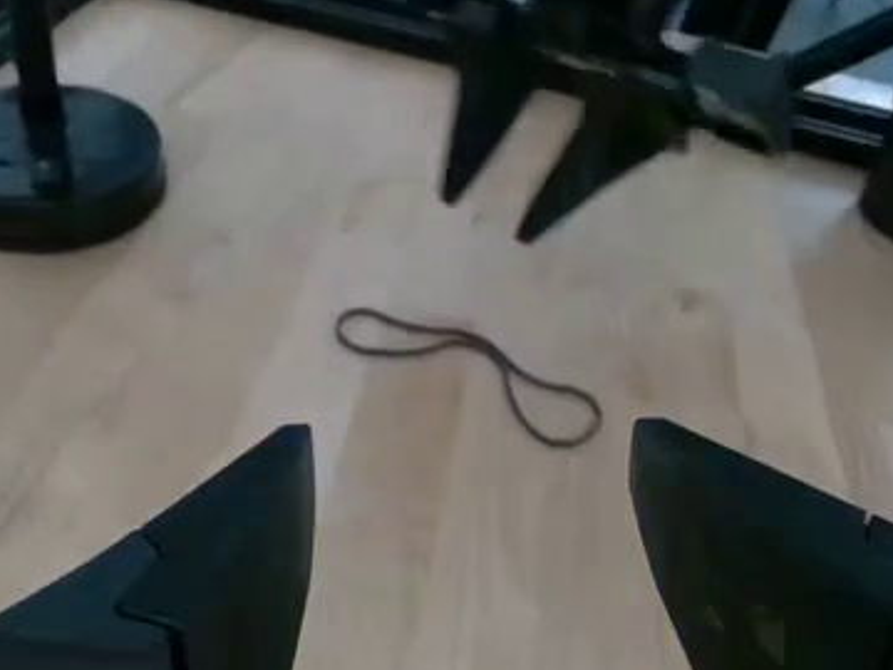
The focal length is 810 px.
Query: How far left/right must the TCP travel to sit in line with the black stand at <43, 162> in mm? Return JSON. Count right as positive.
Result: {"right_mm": -195}
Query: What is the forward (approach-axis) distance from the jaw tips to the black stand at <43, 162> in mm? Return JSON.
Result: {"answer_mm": 324}
